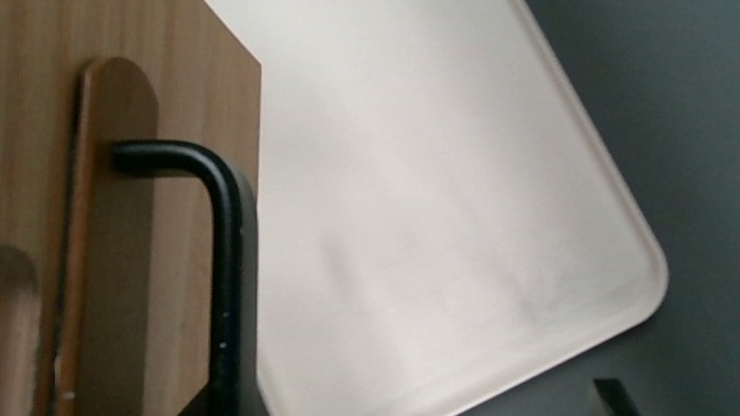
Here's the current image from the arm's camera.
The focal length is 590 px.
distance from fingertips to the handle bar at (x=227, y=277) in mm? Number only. 57
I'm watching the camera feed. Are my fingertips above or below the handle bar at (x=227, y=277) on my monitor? below
